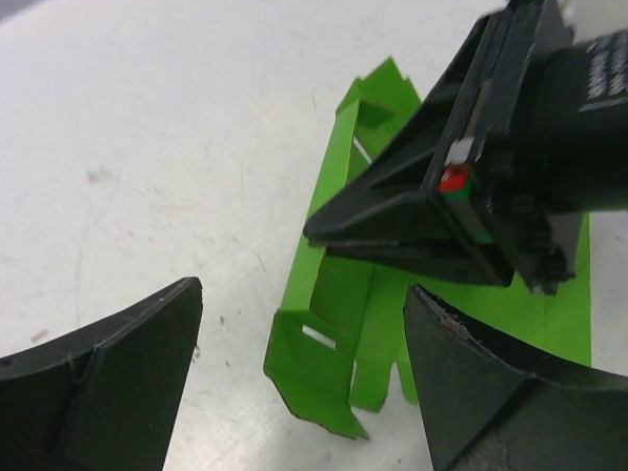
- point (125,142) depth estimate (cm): 34.5
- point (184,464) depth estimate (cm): 23.2
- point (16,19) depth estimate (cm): 43.7
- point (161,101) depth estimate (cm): 36.1
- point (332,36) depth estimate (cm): 37.6
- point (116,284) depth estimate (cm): 28.7
